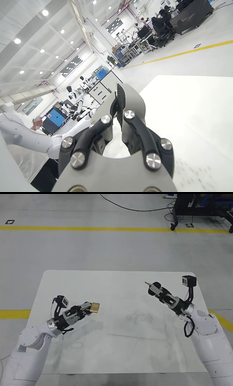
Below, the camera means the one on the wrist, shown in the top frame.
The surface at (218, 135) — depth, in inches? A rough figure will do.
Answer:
About 10 in.
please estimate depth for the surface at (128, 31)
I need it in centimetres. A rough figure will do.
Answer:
About 600 cm.
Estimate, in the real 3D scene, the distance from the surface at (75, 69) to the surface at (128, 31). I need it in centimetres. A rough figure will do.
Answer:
About 403 cm.
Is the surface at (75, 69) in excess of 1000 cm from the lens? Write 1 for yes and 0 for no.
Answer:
0
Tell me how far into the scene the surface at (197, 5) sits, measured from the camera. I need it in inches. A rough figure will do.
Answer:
About 104 in.
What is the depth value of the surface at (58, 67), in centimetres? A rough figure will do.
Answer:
About 618 cm.
